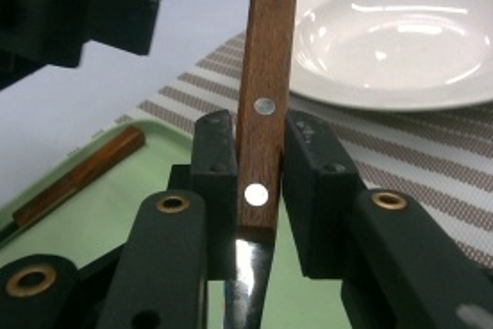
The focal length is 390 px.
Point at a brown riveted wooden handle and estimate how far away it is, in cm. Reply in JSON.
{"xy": [263, 97], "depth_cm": 10.1}
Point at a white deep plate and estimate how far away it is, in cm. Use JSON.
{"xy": [436, 31], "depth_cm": 28.7}
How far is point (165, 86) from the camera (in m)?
0.338
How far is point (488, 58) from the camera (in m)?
0.246
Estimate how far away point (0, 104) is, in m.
0.387
